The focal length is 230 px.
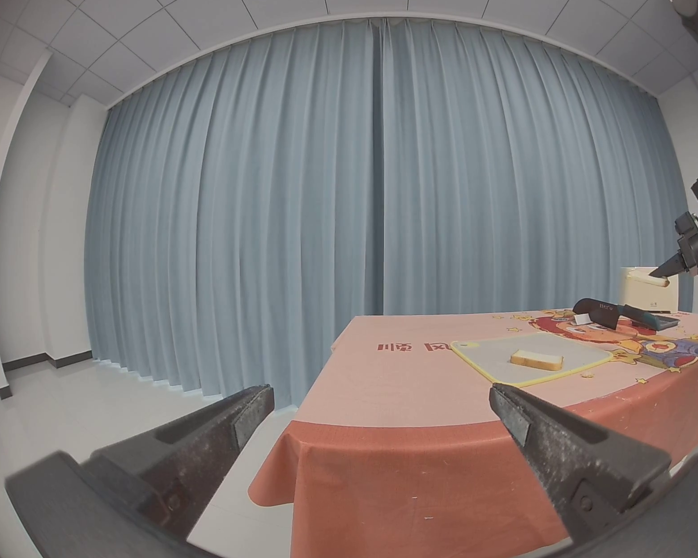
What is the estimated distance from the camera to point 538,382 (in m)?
0.23

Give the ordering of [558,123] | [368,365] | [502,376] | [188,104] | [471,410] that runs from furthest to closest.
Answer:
1. [188,104]
2. [558,123]
3. [368,365]
4. [502,376]
5. [471,410]

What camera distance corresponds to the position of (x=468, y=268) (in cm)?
117.4

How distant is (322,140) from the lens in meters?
1.27

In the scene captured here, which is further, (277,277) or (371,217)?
(277,277)

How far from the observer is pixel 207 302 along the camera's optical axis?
1.42 meters

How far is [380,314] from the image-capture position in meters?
1.27

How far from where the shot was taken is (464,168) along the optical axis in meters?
1.15

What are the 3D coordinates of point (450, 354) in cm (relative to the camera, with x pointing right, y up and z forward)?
(17.8, -13.6, 38.0)

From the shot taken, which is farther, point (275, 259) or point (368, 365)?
point (275, 259)

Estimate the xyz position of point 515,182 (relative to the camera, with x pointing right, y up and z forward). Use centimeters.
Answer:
(96.1, 56.6, 109.1)

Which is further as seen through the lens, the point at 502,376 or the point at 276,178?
the point at 276,178

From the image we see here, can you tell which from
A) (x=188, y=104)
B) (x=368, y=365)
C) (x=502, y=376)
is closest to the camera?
(x=502, y=376)

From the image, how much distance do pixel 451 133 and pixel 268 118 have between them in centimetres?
117.5

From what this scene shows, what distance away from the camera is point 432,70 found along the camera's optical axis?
1.16 metres

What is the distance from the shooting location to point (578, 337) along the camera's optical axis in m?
0.36

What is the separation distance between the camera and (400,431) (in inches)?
7.50

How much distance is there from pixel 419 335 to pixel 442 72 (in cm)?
169.9

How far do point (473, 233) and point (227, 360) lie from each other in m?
1.71

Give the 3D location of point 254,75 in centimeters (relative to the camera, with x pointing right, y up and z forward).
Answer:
(-75.2, 151.3, 134.2)

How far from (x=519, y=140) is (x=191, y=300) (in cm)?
237.2

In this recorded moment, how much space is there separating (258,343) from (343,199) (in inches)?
39.81

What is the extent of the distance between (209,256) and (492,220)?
1.74 m
